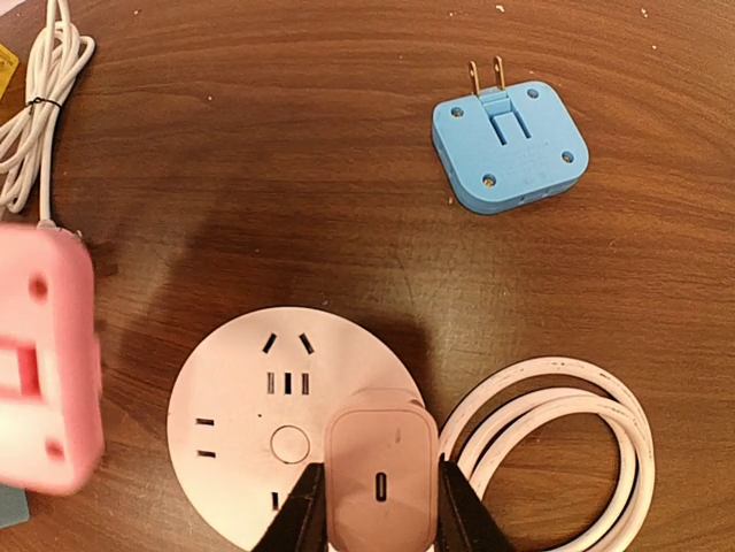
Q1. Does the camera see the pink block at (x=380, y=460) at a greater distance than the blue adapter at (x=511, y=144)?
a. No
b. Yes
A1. a. No

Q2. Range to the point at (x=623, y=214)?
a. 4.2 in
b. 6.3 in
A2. b. 6.3 in

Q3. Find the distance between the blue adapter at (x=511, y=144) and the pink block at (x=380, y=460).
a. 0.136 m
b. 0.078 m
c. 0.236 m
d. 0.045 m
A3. a. 0.136 m

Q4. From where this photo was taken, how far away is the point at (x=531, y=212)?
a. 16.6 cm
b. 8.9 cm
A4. a. 16.6 cm

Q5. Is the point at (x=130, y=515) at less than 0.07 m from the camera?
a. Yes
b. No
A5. b. No

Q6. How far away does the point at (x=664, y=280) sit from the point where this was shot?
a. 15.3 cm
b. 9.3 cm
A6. a. 15.3 cm

